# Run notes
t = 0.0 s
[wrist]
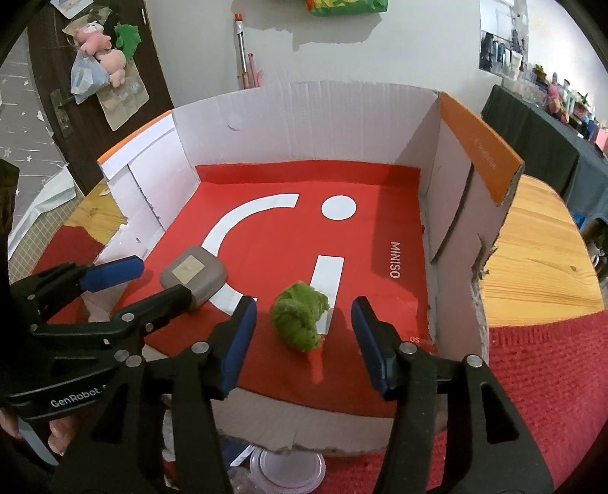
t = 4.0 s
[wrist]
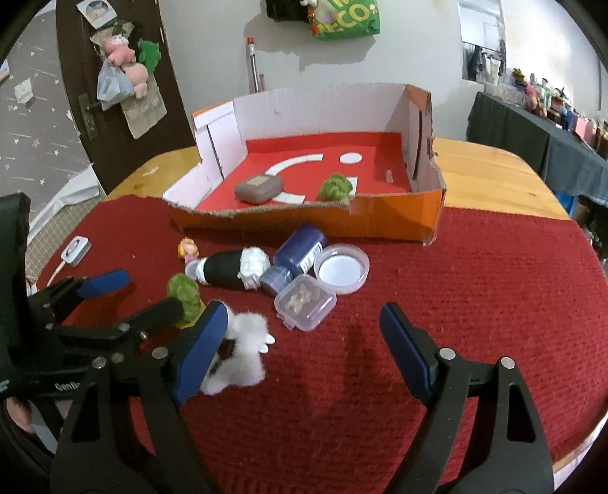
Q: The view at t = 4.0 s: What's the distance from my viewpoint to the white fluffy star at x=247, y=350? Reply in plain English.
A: The image puts the white fluffy star at x=247, y=350 at a depth of 13 centimeters.
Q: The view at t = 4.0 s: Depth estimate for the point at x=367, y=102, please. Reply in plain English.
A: Measured from the camera, the point at x=367, y=102 is 28 centimeters away.
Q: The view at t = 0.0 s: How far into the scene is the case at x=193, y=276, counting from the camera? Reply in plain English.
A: The distance between the lens and the case at x=193, y=276 is 16 centimeters.
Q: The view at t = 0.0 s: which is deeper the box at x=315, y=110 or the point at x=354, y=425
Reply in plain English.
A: Out of the box at x=315, y=110 and the point at x=354, y=425, the one further from the camera is the box at x=315, y=110.
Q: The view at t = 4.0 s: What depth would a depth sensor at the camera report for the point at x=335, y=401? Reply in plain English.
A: The distance between the lens and the point at x=335, y=401 is 11 centimeters.
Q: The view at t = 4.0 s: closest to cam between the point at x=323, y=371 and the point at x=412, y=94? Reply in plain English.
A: Of the point at x=323, y=371 and the point at x=412, y=94, the one in front from the camera's view is the point at x=323, y=371.
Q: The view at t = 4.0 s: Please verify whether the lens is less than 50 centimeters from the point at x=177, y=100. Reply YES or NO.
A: NO
